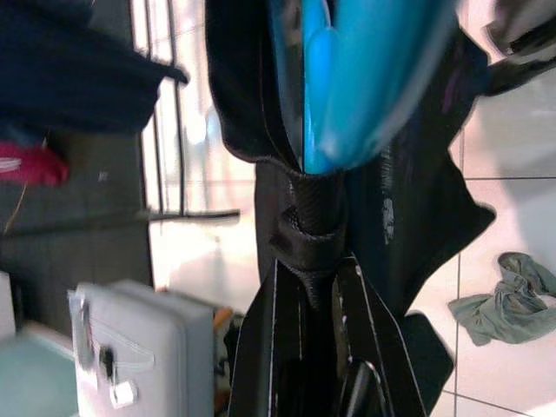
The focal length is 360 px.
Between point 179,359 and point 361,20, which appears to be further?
point 179,359

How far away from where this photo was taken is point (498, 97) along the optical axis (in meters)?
0.770

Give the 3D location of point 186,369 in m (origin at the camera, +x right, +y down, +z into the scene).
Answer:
(-0.271, 0.473, 1.003)

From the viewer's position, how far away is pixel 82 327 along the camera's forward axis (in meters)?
1.138

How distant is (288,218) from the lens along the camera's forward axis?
0.080 metres

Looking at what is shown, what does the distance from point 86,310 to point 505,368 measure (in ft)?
3.932

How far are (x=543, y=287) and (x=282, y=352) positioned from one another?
909 millimetres

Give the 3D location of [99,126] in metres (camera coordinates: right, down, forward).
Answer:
(-0.479, -0.210, 0.922)

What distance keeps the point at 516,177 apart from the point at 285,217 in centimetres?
86.5

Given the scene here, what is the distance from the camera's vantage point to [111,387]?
1.081 m

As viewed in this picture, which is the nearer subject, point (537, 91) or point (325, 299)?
point (325, 299)

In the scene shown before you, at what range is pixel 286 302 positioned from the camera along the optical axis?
0.245ft

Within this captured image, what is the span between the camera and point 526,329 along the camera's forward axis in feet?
2.553

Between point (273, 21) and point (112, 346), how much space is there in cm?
118.8

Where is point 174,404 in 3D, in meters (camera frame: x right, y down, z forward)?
(-0.298, 0.558, 0.973)

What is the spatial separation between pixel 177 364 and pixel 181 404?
0.404 feet

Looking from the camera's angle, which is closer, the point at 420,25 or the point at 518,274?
the point at 420,25

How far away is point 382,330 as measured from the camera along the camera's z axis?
69mm

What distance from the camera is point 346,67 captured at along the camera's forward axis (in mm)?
75

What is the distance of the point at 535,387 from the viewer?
30.96 inches
